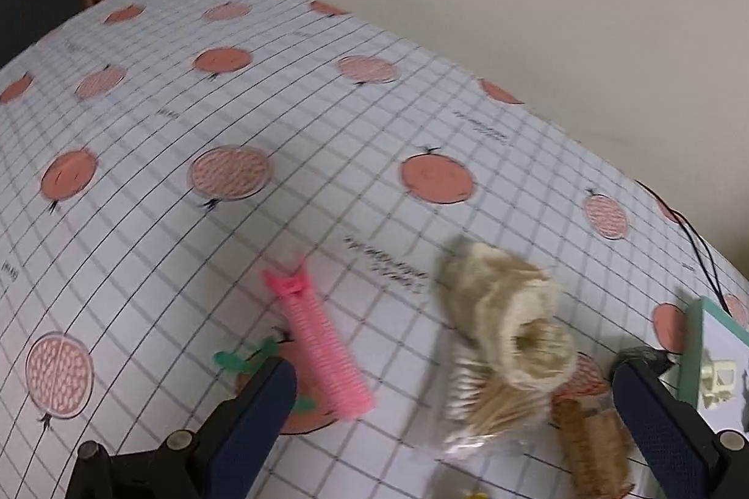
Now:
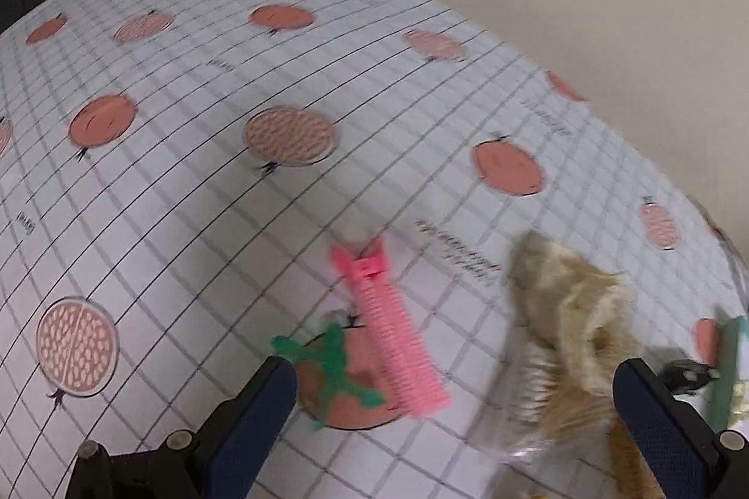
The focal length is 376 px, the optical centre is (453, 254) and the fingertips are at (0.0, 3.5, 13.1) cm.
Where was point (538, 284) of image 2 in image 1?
[460, 286]
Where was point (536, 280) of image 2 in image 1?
[458, 282]
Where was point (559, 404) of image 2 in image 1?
[489, 401]
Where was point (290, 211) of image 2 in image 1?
[230, 241]
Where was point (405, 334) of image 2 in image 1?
[329, 344]
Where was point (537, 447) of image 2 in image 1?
[469, 444]
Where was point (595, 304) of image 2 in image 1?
[510, 300]
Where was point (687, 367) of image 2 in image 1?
[640, 354]
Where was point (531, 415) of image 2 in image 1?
[459, 413]
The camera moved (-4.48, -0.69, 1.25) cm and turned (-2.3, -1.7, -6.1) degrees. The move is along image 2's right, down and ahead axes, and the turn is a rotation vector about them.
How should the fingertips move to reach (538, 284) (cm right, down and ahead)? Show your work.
Match in image 1: (460, 286)
Lens distortion: small
With the camera's turn undone = (460, 286) rotated by (2.3, 1.7, 6.1) degrees = (468, 272)
Shift in x = 468 - 538 = -70 px
Pixels from centre = 468 - 453 = 15 px
Depth = (focal length * move right - pixels from centre * move ahead) / shift = (376 * (-4.48) - 15 * 1.25) / (-70) = (-1684.48 - 18.75) / (-70) = -1703.23 / (-70) = 24.3 cm
Right of the camera: about 5.7 cm
Down from the camera: about 2.0 cm
Offset = (right, down, depth) - fingertips = (5.7, 2.0, 24.3) - (0.0, 3.5, 13.1) = (5.7, -1.5, 11.2) cm
If I closed now, would that point be between the fingertips? no
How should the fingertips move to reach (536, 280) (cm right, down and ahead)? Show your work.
Match in image 1: (458, 282)
Lens distortion: small
With the camera's turn undone = (458, 282) rotated by (2.3, 1.7, 6.1) degrees = (467, 268)
Shift in x = 467 - 536 = -69 px
Pixels from centre = 467 - 453 = 14 px
Depth = (focal length * move right - pixels from centre * move ahead) / shift = (376 * (-4.48) - 14 * 1.25) / (-69) = (-1684.48 - 17.5) / (-69) = -1701.98 / (-69) = 24.7 cm
Right of the camera: about 5.6 cm
Down from the camera: about 1.8 cm
Offset = (right, down, depth) - fingertips = (5.6, 1.8, 24.7) - (0.0, 3.5, 13.1) = (5.6, -1.7, 11.6) cm
If I closed now, would that point be between the fingertips? no
